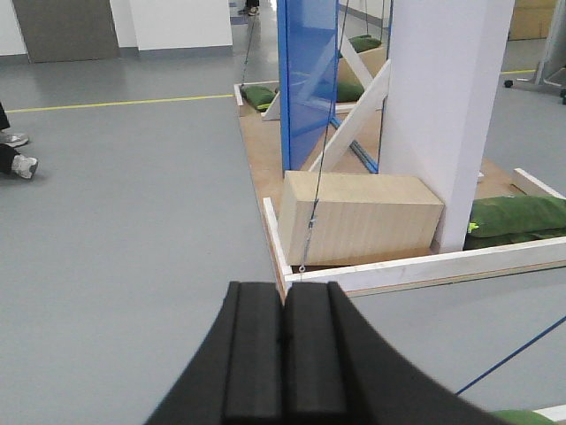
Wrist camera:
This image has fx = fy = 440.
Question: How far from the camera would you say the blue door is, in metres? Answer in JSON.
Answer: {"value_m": 2.10}

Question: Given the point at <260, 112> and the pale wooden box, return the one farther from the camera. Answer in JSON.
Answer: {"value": "point at <260, 112>"}

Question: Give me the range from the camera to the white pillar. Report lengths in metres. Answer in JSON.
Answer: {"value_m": 1.40}

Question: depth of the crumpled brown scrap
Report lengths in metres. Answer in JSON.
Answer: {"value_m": null}

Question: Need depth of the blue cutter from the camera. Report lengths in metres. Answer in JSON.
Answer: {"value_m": null}

